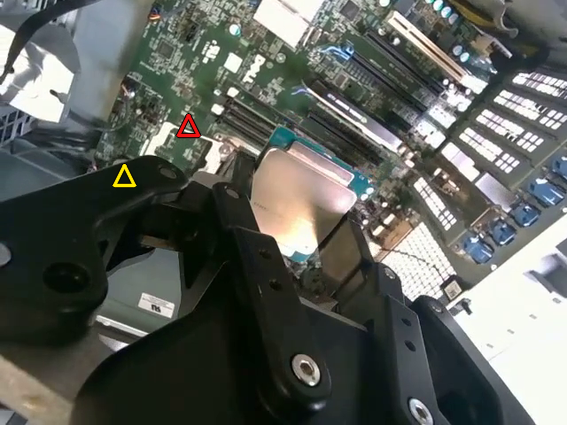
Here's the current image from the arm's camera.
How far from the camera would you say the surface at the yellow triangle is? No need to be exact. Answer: 9 centimetres
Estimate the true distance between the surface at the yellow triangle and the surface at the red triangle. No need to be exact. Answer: 26 centimetres
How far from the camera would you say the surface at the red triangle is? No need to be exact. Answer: 34 centimetres
